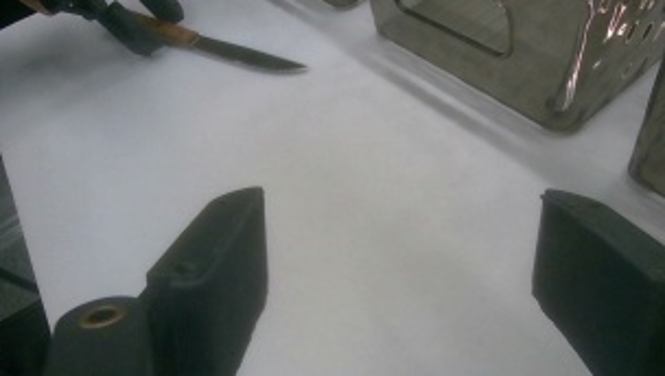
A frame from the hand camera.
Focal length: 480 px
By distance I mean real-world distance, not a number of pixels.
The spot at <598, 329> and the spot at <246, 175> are 208 mm apart.
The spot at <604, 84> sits 210 mm from the camera.
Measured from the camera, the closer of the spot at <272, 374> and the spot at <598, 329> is the spot at <598, 329>.
